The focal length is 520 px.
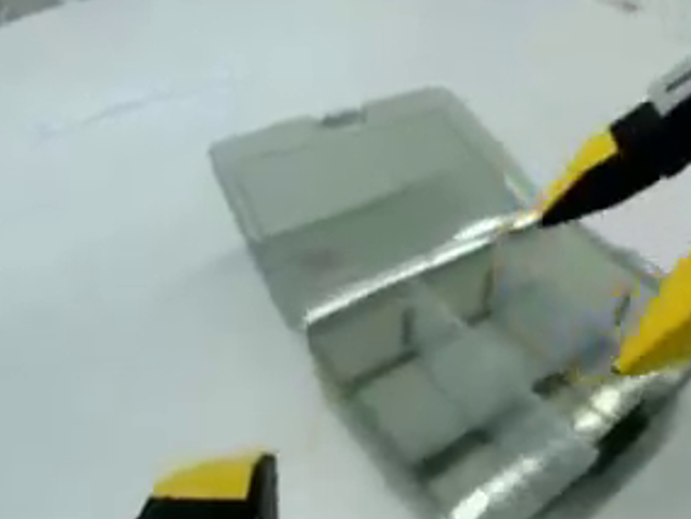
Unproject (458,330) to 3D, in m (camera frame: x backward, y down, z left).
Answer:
(-0.208, 0.029, -0.046)

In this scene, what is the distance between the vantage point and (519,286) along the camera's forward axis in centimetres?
28.5

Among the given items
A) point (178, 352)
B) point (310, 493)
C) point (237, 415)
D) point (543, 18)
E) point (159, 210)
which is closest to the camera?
point (310, 493)

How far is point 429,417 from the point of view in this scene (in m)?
0.234

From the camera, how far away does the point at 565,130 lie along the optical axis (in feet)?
1.458

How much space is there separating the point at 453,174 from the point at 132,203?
0.237 meters

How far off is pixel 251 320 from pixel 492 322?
0.438 feet

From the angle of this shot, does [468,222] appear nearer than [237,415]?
No

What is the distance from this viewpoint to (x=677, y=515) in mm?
180

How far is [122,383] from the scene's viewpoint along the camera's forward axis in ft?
0.834

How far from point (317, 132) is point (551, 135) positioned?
0.247m

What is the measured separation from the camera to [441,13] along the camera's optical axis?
71.9cm

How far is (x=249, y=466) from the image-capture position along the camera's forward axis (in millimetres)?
102

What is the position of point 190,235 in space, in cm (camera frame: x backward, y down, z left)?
(-33.9, -1.5, 10.6)

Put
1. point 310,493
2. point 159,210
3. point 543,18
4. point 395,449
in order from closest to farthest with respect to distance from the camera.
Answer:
point 395,449 → point 310,493 → point 159,210 → point 543,18

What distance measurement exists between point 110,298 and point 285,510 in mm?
170

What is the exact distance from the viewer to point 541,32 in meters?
0.673

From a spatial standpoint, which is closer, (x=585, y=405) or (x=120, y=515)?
(x=120, y=515)

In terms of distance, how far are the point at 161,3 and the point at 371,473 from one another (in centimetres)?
85.8

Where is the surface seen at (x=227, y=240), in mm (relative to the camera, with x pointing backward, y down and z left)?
(-334, -12, 78)

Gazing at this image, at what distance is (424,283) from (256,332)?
0.098 meters

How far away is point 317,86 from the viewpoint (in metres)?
0.503

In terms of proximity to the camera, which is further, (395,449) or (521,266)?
(521,266)
